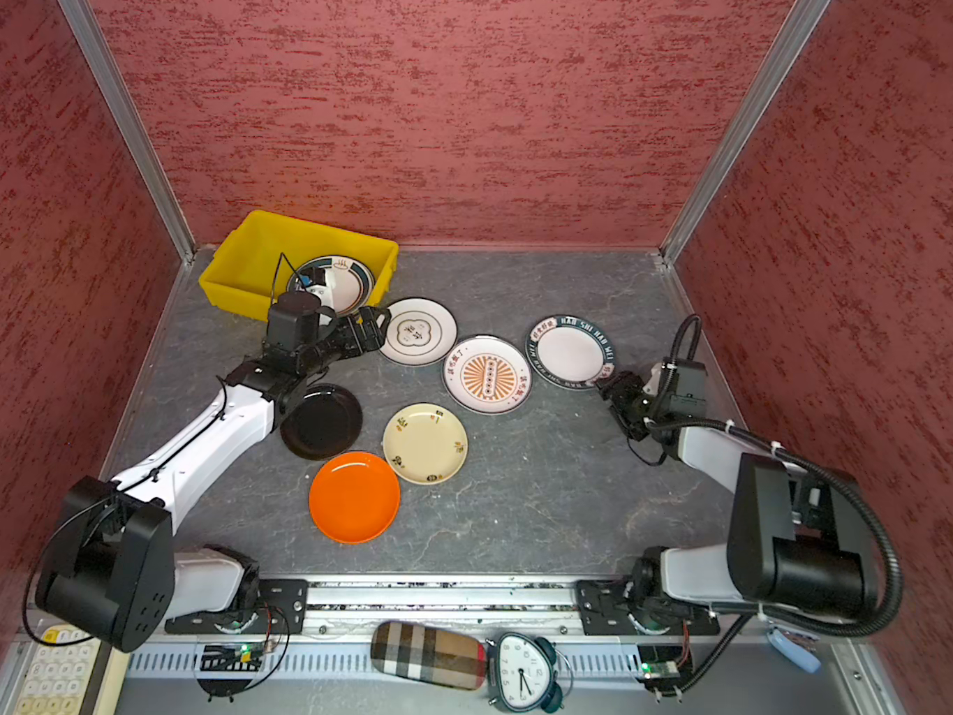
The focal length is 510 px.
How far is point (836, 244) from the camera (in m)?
0.809
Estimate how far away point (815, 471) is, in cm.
48.9
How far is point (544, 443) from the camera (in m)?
0.933
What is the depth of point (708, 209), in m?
1.150
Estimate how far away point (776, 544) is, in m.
0.444
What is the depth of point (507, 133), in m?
1.035
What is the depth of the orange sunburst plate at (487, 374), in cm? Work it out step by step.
Real size ≈ 17.9 cm
Opposite edges: (442, 374), (532, 374)
Size in the image = 532 − 442 = 90 px
Distance = focal length × real size ÷ size in the image = 510 × 17.9 ÷ 90 = 101.4 cm
